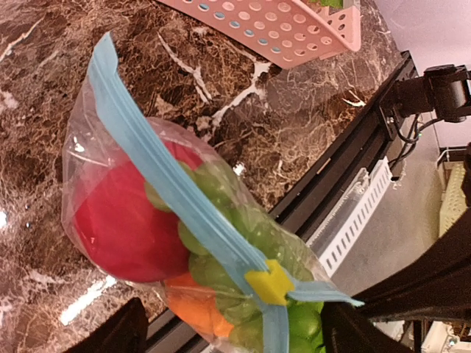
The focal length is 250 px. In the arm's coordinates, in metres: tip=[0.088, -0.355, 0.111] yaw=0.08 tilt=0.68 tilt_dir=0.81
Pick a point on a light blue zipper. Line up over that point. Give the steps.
Light blue zipper: at (118, 112)
Where the gripper would land: (235, 311)
Offset right in the picture ≈ -0.042 m
Offset up in the picture ≈ 0.072 m
Picture right, in the arm's axes = (cos(yaw), sin(yaw)) = (cos(0.08), sin(0.08)) = (0.997, 0.080)
Picture up, in the arm's axes = (-sin(yaw), cos(yaw)) = (-0.080, 0.997)
Move = offset right × picture right + offset up × picture up = -0.042 × (0.997, 0.080) + 0.072 × (-0.080, 0.997) = (-0.048, 0.068) m
Goal = tip + move = (0.088, -0.355) + (-0.048, 0.068) = (0.040, -0.287) m
Length of the move = √((-0.048)² + 0.068²) = 0.083 m
Lined up already (within 0.02 m)? 0.083 ≥ 0.02, so no
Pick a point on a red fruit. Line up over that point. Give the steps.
Red fruit: at (128, 237)
Where the gripper would land: (235, 311)
Offset right in the picture ≈ -0.038 m
Offset up in the picture ≈ 0.032 m
Picture right, in the arm's axes = (cos(yaw), sin(yaw)) = (cos(0.08), sin(0.08)) = (0.997, 0.080)
Picture up, in the arm's axes = (-sin(yaw), cos(yaw)) = (-0.080, 0.997)
Move = offset right × picture right + offset up × picture up = -0.038 × (0.997, 0.080) + 0.032 × (-0.080, 0.997) = (-0.040, 0.029) m
Goal = tip + move = (0.088, -0.355) + (-0.040, 0.029) = (0.048, -0.326) m
Length of the move = √((-0.040)² + 0.029²) = 0.049 m
Lined up already (within 0.02 m)? 0.049 ≥ 0.02, so no
